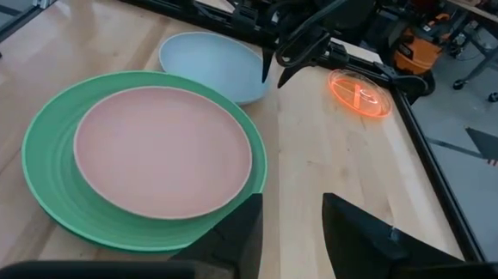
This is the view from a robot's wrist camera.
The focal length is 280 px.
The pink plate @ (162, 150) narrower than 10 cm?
No
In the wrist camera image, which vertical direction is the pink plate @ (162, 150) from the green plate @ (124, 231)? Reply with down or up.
Up
